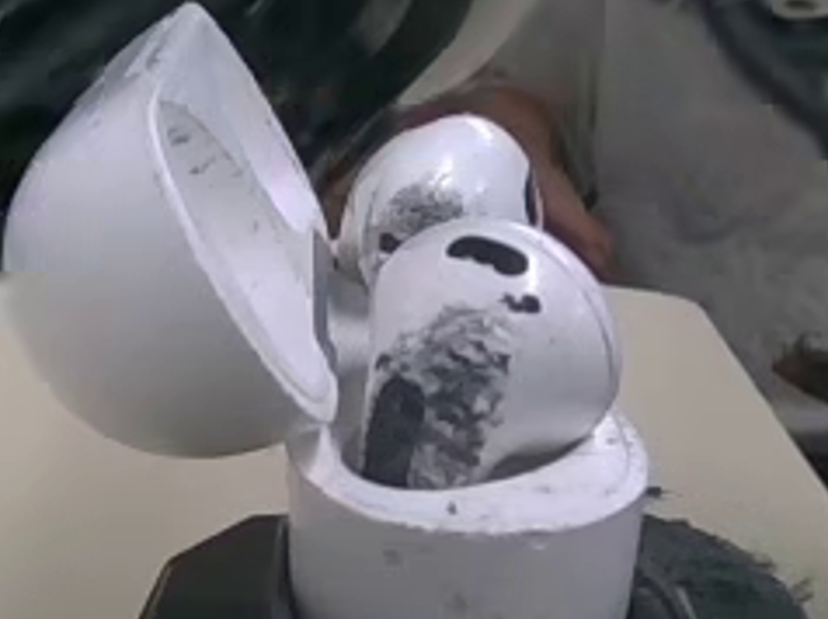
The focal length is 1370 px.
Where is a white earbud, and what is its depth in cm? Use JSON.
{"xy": [492, 377], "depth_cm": 7.1}
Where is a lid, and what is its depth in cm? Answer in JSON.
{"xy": [168, 262], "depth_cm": 7.3}
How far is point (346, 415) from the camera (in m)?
0.075
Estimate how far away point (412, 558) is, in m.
0.072
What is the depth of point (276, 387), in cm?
7.5
